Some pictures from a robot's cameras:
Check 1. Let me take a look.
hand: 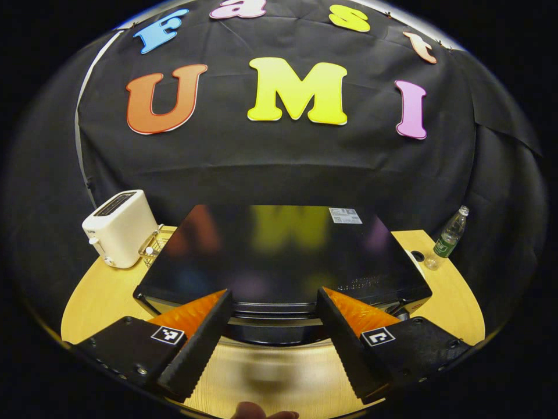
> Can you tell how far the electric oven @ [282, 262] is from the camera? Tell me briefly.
The electric oven @ [282, 262] sits 18.4 cm from the camera.
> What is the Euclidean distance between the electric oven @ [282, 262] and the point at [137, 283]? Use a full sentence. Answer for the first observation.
Taking depth into account, the electric oven @ [282, 262] and the point at [137, 283] are 38.6 cm apart.
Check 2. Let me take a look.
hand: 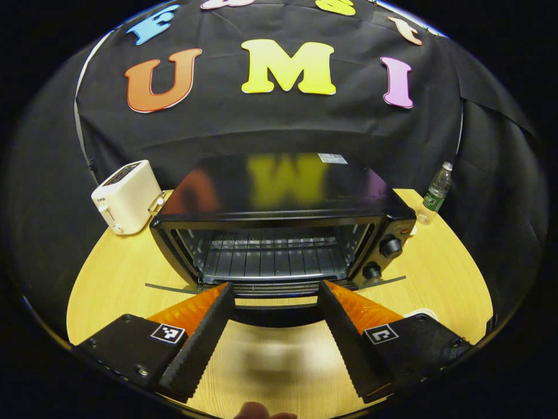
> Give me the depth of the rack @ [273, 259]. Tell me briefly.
The depth at the rack @ [273, 259] is 30.5 cm.
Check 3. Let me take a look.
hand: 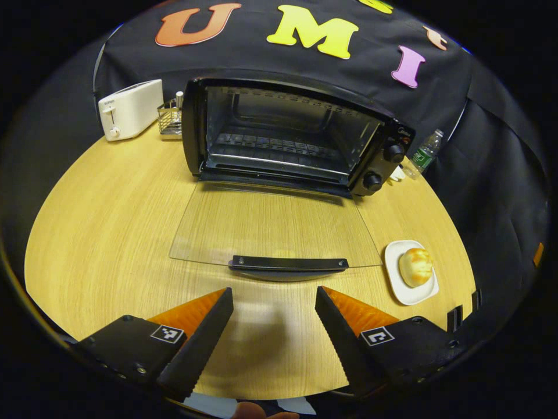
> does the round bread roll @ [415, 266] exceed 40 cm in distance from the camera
no
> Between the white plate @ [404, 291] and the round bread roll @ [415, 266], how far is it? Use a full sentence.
The actual distance between the round bread roll @ [415, 266] and the white plate @ [404, 291] is close to 5.1 cm.
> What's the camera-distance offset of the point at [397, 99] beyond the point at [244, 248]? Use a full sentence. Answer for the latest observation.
With the point at [244, 248] set to zero depth, the point at [397, 99] sits at 31.5 cm.
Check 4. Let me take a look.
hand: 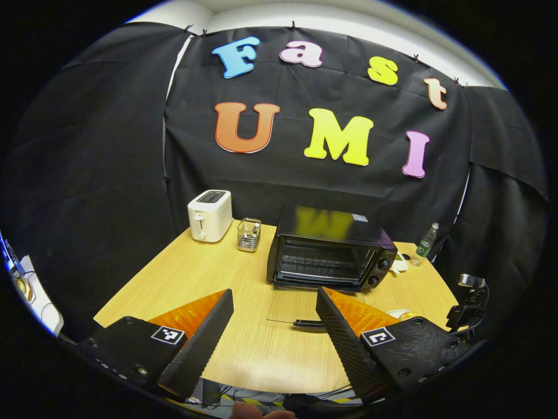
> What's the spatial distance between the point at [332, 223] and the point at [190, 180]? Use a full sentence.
The real-world distance between the point at [332, 223] and the point at [190, 180] is approximately 76.2 cm.
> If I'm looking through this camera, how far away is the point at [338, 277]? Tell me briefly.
The depth of the point at [338, 277] is 47.3 cm.
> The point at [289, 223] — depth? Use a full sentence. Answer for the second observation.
Looking through the camera, the point at [289, 223] is about 18.7 cm away.
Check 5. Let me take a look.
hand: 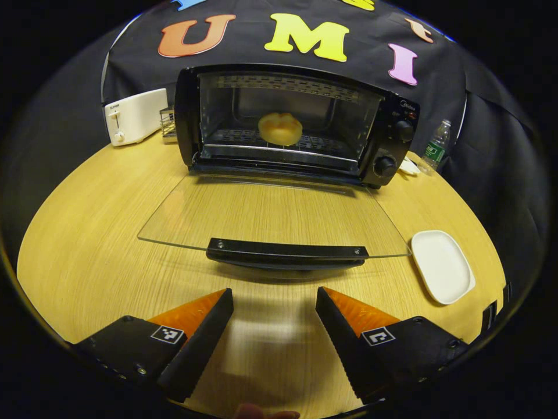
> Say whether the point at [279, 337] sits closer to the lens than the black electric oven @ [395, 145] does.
yes
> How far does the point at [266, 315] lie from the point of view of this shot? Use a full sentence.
The distance from the camera to the point at [266, 315] is 13.2 cm.
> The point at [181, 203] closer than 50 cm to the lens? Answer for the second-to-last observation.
no
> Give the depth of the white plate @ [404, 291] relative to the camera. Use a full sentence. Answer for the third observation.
Looking through the camera, the white plate @ [404, 291] is about 22.0 cm away.
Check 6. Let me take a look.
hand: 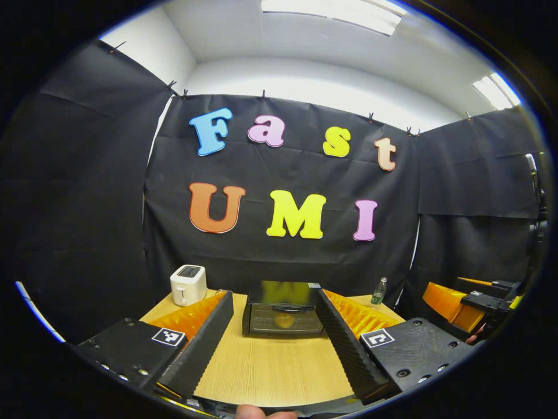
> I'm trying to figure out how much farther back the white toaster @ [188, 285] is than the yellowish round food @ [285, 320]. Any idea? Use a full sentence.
The white toaster @ [188, 285] sits deeper in the scene than the yellowish round food @ [285, 320], by 10.4 cm.
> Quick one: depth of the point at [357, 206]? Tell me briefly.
The depth at the point at [357, 206] is 109.4 cm.
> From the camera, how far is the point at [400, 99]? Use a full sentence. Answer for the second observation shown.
Measured from the camera, the point at [400, 99] is 50.2 cm away.
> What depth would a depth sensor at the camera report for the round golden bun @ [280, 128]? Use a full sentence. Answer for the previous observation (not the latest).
From where the picture was taken, the round golden bun @ [280, 128] is about 23.8 cm away.
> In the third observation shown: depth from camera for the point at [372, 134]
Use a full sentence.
The range from the camera to the point at [372, 134] is 22.9 cm.
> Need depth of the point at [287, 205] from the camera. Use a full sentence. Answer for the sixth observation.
The camera sees the point at [287, 205] at a depth of 106.8 cm.
